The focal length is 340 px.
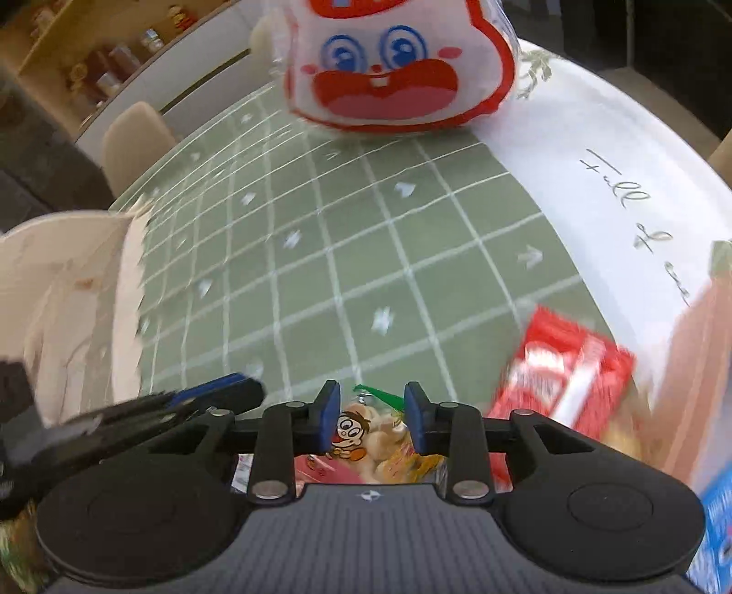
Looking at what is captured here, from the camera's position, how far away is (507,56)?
0.619ft

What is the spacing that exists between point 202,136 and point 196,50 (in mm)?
779

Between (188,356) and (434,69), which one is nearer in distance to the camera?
(434,69)

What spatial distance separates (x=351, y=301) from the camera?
0.226m

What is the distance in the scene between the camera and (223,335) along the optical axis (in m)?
0.257

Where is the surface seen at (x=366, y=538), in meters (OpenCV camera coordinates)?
(-0.001, 0.035, 0.043)

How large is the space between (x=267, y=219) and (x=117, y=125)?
0.910 metres

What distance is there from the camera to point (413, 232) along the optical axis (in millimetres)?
232

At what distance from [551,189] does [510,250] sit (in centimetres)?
6.2

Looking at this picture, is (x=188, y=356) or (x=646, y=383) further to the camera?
(x=188, y=356)

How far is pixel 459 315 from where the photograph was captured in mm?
194

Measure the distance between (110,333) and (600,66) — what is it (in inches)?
94.53

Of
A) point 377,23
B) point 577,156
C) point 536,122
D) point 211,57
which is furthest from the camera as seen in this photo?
point 211,57

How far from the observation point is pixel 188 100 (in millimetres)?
921

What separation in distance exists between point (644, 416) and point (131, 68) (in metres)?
1.631

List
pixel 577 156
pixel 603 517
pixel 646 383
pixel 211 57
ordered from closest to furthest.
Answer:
pixel 603 517 → pixel 646 383 → pixel 577 156 → pixel 211 57

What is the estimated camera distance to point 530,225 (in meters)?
0.200

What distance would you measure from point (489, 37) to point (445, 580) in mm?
287

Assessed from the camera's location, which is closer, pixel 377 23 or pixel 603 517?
pixel 603 517

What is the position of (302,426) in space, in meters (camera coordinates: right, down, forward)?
(-0.019, 0.034, 0.092)

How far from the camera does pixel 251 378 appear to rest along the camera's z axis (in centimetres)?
21.0

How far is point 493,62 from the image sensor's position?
0.637ft

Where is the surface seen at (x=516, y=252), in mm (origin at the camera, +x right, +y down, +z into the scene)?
(91, -35, 196)
